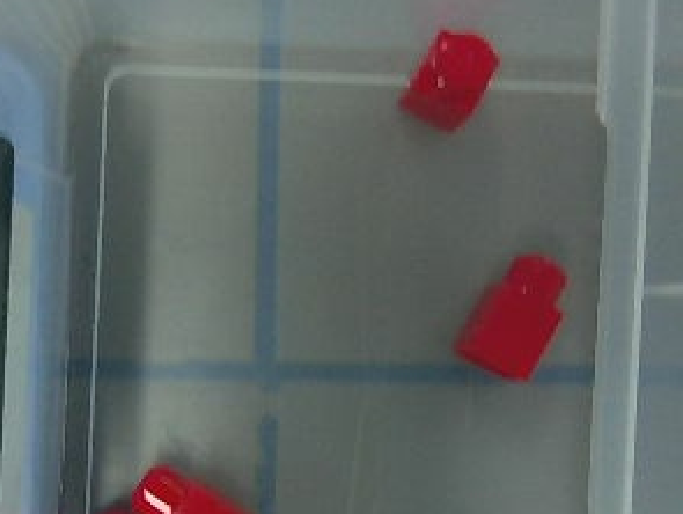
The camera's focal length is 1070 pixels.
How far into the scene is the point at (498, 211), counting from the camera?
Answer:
~53.1 cm
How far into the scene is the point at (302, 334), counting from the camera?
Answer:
~51.4 cm
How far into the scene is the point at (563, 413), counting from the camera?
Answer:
~52.7 cm
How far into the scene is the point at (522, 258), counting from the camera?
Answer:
~51.0 cm
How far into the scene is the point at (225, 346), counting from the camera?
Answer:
~50.8 cm
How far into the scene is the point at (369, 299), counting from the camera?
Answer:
~51.9 cm
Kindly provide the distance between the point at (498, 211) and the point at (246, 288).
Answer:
~12.6 cm
